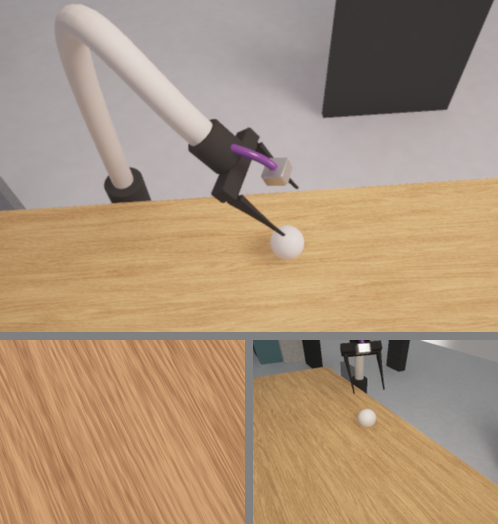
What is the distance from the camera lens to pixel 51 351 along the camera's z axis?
291 millimetres

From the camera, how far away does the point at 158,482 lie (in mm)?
265

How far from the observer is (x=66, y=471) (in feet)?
0.870

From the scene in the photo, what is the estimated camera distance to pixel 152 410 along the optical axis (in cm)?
27.9

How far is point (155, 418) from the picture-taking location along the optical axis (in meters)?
0.278

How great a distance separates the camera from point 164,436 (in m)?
0.274
